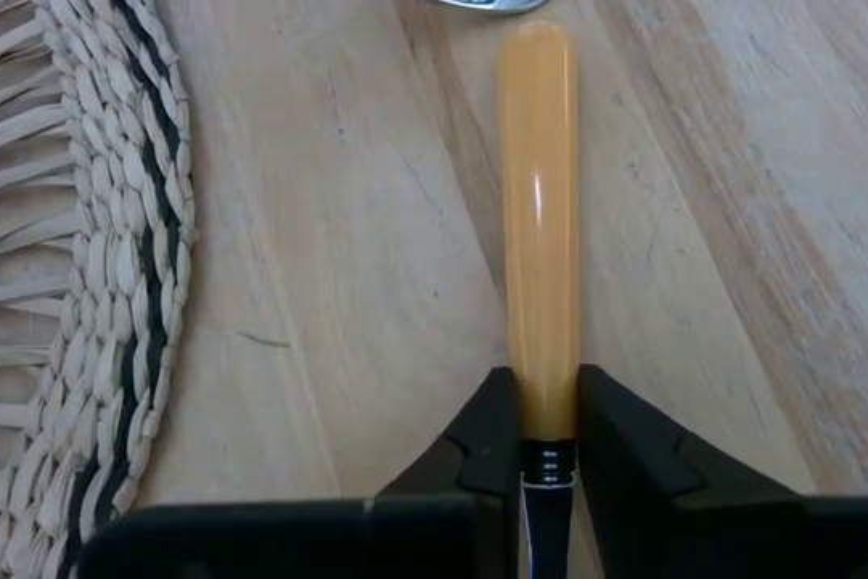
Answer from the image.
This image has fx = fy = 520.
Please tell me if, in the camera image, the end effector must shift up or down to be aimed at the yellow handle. To line up on the yellow handle, the camera view shows the gripper should go up.
